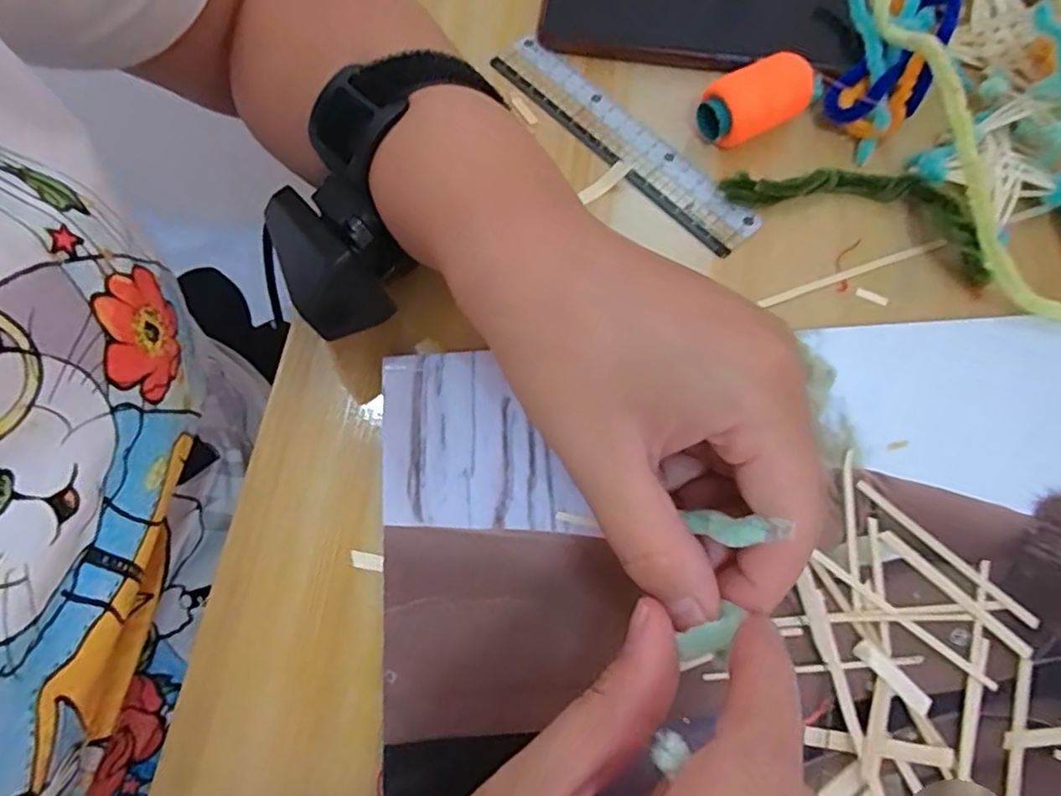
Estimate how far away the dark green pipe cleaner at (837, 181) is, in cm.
28.6
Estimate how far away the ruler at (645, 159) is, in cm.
31.2
